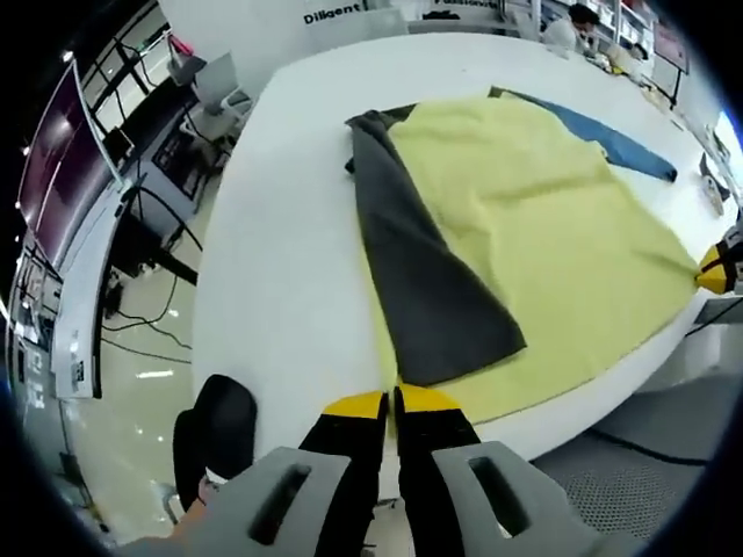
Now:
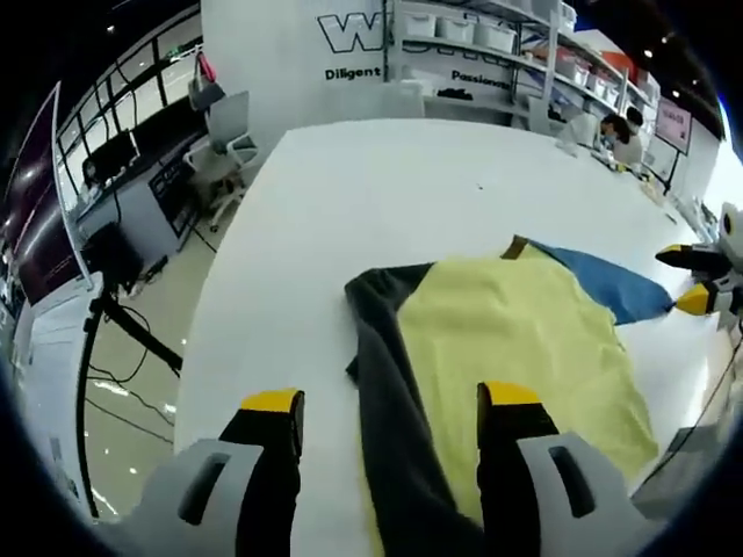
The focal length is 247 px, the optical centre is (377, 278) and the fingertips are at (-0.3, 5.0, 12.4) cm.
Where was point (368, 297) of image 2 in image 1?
[364, 123]
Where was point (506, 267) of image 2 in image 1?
[486, 103]
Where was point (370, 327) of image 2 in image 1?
[365, 135]
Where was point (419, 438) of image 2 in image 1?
[416, 202]
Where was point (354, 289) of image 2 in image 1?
[351, 122]
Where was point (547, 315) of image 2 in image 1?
[531, 135]
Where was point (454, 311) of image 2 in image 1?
[439, 129]
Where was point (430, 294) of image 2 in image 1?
[416, 119]
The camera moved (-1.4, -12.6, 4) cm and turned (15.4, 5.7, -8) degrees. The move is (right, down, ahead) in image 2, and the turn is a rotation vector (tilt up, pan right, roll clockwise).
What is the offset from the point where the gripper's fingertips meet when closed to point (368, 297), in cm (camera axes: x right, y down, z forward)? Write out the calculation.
Same point in image 1: (364, 123)
Lens distortion: too large to triangulate
Estimated depth: about 24.3 cm
Right of the camera = (x - centre x) * depth / focal length = (368 - 377) * 24.3 / 247 = -0.9 cm
Down from the camera = (y - centre y) * depth / focal length = (297 - 278) * 24.3 / 247 = 1.9 cm
From the fingertips = (right, down, depth) - fingertips = (-0.9, 1.9, 24.3) - (-0.3, 5.0, 12.4) = (-0.6, -3.1, 11.9) cm
Would closing now pinch that exact spot? no
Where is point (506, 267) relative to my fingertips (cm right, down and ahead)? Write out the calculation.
Same point in image 1: (486, 103)
Lens distortion: too large to triangulate
Estimated depth: about 26.9 cm
Right of the camera: about 15.6 cm
Down from the camera: about -1.4 cm
From the fingertips = (right, down, depth) - fingertips = (15.6, -1.4, 26.9) - (-0.3, 5.0, 12.4) = (15.9, -6.4, 14.5) cm
Would closing now pinch that exact spot? no
